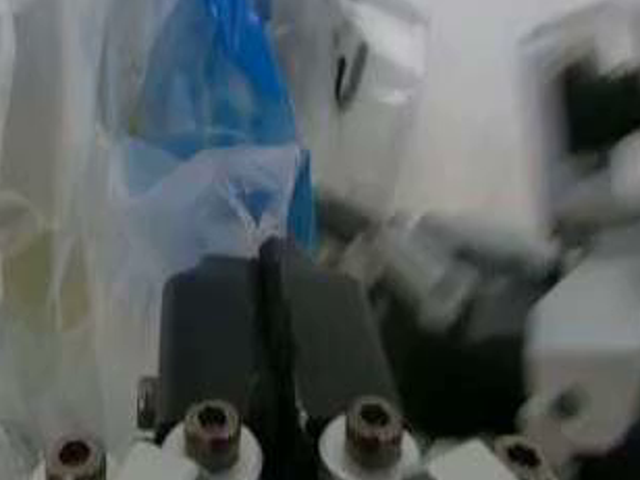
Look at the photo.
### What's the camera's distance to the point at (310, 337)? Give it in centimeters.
10.4 cm.

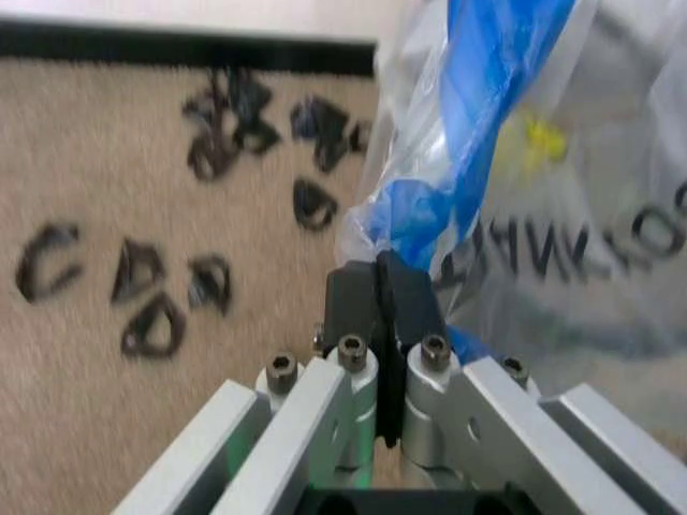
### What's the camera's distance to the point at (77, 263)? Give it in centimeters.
40.3 cm.

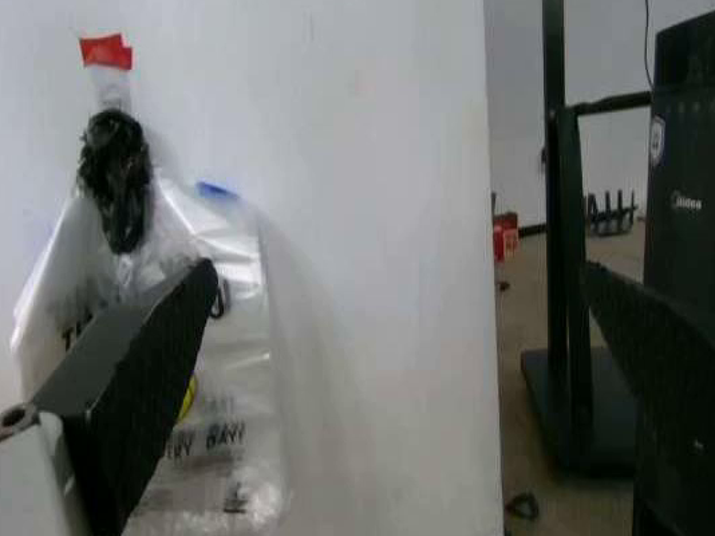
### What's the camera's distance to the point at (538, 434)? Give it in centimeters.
104.5 cm.

